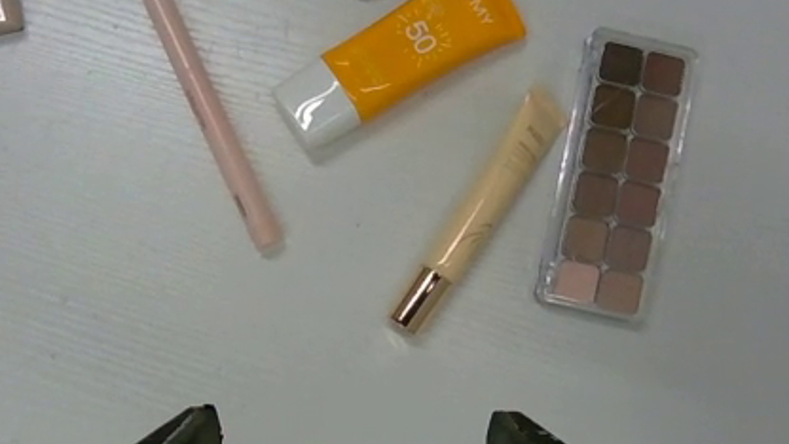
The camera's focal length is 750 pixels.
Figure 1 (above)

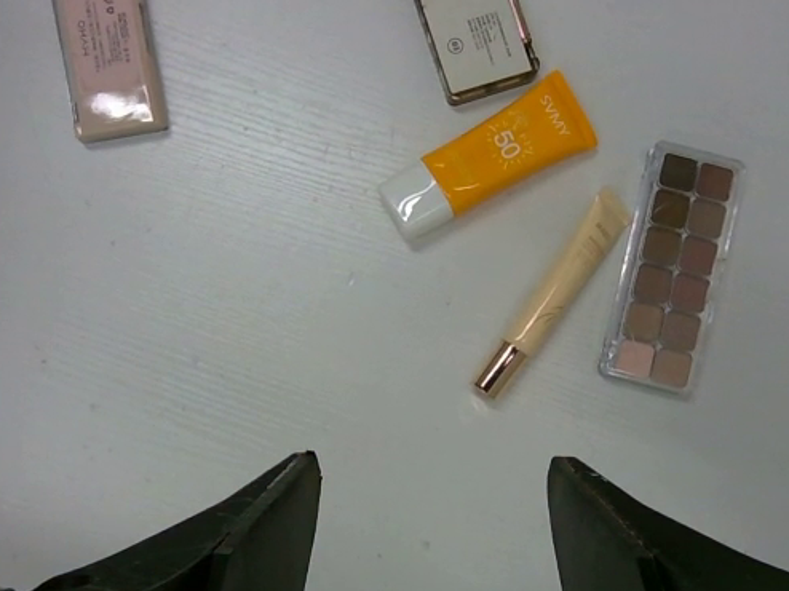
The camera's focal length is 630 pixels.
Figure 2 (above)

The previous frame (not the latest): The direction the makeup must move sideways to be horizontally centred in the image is left.
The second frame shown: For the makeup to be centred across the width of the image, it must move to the left.
